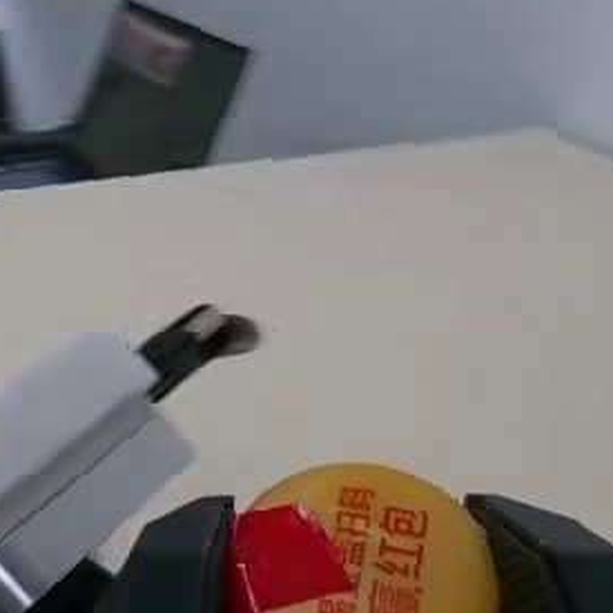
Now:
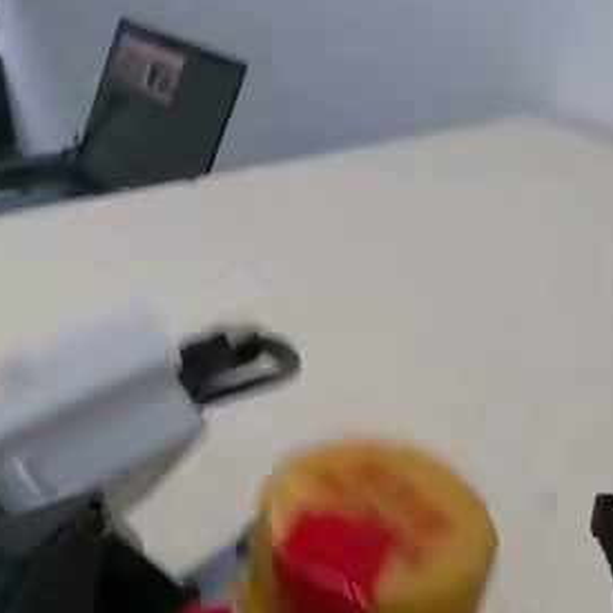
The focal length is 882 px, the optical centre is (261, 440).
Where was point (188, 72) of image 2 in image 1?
[191, 56]
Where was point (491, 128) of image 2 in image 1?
[500, 139]
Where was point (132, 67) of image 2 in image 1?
[133, 48]
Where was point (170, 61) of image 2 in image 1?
[173, 44]
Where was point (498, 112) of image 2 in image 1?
[507, 123]
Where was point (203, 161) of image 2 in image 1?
[201, 147]
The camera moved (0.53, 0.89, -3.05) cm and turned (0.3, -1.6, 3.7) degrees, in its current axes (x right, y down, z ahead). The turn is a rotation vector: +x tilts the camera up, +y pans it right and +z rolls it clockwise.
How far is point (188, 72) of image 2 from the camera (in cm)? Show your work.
Same point in image 1: (191, 56)
Lens distortion: small
With the camera's turn undone = (191, 56) rotated by (-0.3, 1.6, -3.7) degrees = (191, 67)
Parallax in y = 67 - 72 = -5 px, too small to triangulate
Depth ~ 93.3 cm
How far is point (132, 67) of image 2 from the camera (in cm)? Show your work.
Same point in image 1: (133, 48)
Lens distortion: small
With the camera's turn undone = (133, 48) rotated by (-0.3, 1.6, -3.7) degrees = (134, 63)
Parallax in y = 63 - 67 = -4 px, too small to triangulate
Depth ~ 100.3 cm
